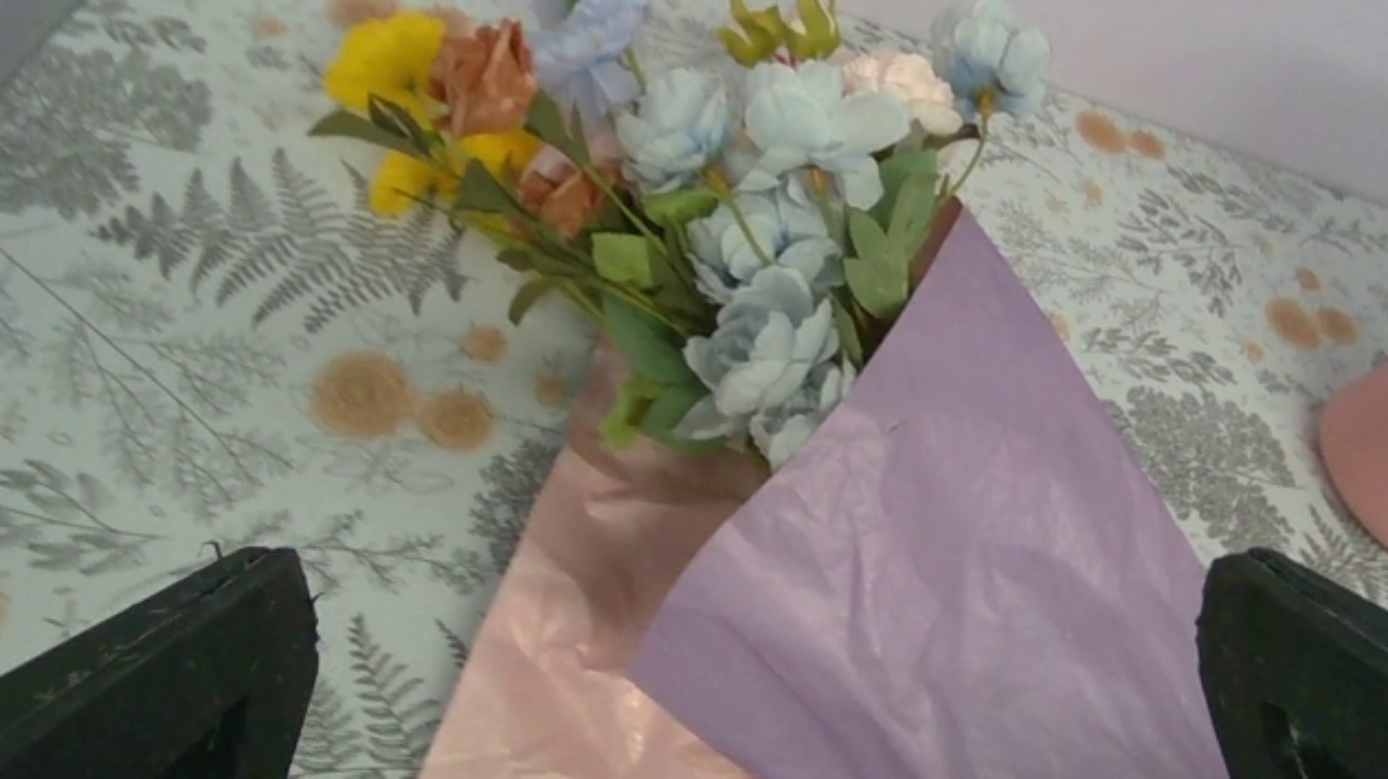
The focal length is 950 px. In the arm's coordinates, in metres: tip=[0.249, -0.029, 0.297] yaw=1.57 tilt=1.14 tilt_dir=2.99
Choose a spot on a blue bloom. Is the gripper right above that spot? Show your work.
Blue bloom: at (987, 51)
Spot straight below the gripper: below the picture
Offset right in the picture ≈ 0.158 m
Offset up in the picture ≈ 0.311 m
Picture right, in the arm's axes = (cos(yaw), sin(yaw)) = (cos(1.57), sin(1.57)) = (0.001, 1.000)
Picture up, in the arm's axes = (-sin(yaw), cos(yaw)) = (-1.000, 0.001)
Move = offset right × picture right + offset up × picture up = 0.158 × (0.001, 1.000) + 0.311 × (-1.000, 0.001) = (-0.311, 0.158) m
Goal = tip + move = (0.249, -0.029) + (-0.311, 0.158) = (-0.062, 0.129) m
Distance to move = √((-0.311)² + 0.158²) = 0.349 m
Lined up (within 0.02 m)? 0.349 ≥ 0.02, so no
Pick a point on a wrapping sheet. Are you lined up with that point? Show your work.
Wrapping sheet: at (921, 626)
Spot straight below the gripper: below the picture
Offset right in the picture ≈ 0.140 m
Offset up in the picture ≈ 0.082 m
Picture right, in the arm's axes = (cos(yaw), sin(yaw)) = (cos(1.57), sin(1.57)) = (0.001, 1.000)
Picture up, in the arm's axes = (-sin(yaw), cos(yaw)) = (-1.000, 0.001)
Move = offset right × picture right + offset up × picture up = 0.140 × (0.001, 1.000) + 0.082 × (-1.000, 0.001) = (-0.082, 0.140) m
Goal = tip + move = (0.249, -0.029) + (-0.082, 0.140) = (0.167, 0.111) m
Distance to move = √((-0.082)² + 0.140²) = 0.162 m
Lined up (within 0.02 m)? 0.162 ≥ 0.02, so no
